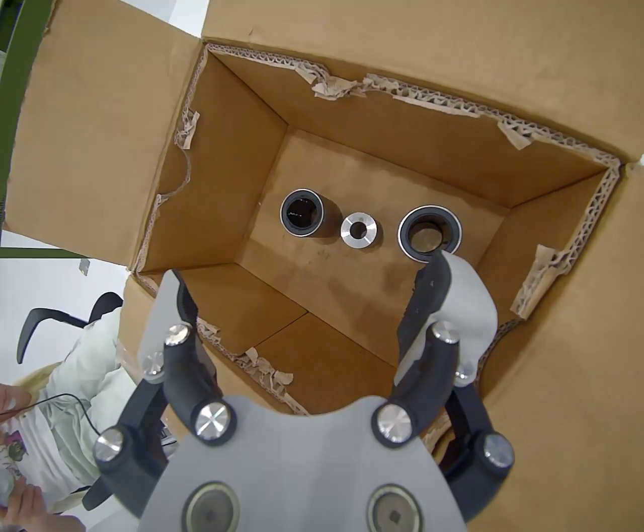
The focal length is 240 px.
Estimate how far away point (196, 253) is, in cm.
29.5
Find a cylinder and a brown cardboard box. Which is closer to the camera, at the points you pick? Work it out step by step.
Cylinder: at (307, 213), depth ≈ 27.8 cm
Brown cardboard box: at (347, 115), depth ≈ 20.6 cm
Depths: 20.6 < 27.8
Answer: brown cardboard box
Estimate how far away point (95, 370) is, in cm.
50.7
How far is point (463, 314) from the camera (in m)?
0.078
